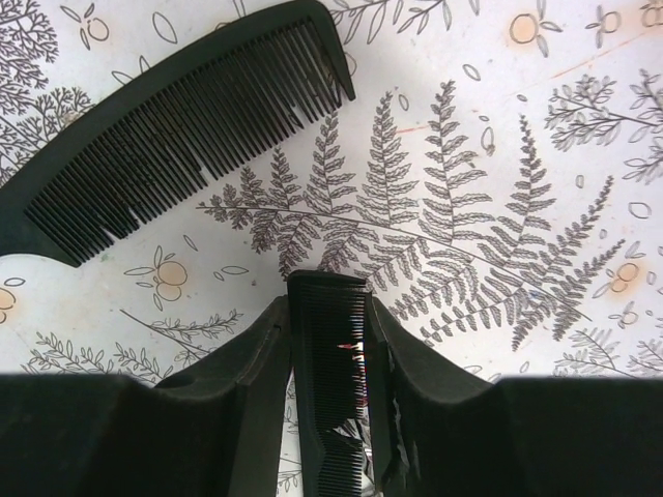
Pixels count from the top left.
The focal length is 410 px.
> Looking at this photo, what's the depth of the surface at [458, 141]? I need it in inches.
I'd say 5.3 in.
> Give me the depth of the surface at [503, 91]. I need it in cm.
12.9 cm.
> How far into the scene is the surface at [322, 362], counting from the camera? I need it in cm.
The depth is 15.0 cm.
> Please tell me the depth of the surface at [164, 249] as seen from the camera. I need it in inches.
I'd say 5.5 in.
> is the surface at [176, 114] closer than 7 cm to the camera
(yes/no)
No.
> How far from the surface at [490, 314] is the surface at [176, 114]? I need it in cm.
Roughly 13.7 cm in a straight line.
